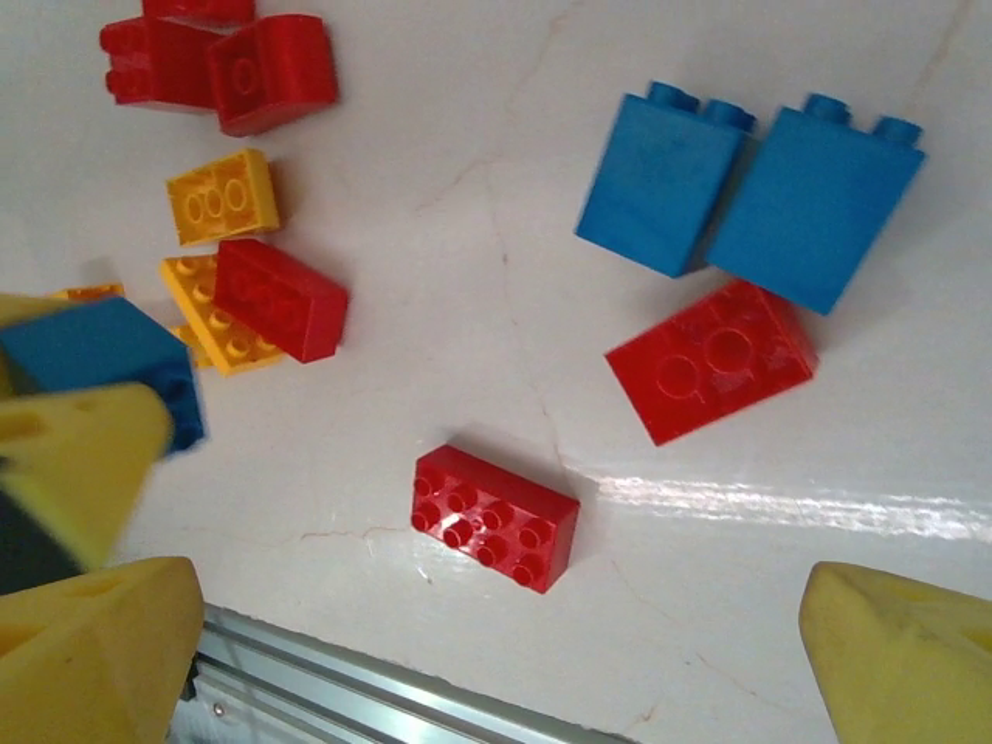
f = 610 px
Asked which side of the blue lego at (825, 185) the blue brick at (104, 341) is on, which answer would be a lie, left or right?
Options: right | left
right

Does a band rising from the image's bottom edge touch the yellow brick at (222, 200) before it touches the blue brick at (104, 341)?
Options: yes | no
no

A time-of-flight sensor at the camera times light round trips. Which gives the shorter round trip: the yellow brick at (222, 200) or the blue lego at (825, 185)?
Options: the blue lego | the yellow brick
the blue lego

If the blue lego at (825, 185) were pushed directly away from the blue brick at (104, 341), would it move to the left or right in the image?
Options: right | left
right

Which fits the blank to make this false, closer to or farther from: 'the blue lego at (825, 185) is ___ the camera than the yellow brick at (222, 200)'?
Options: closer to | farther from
farther from

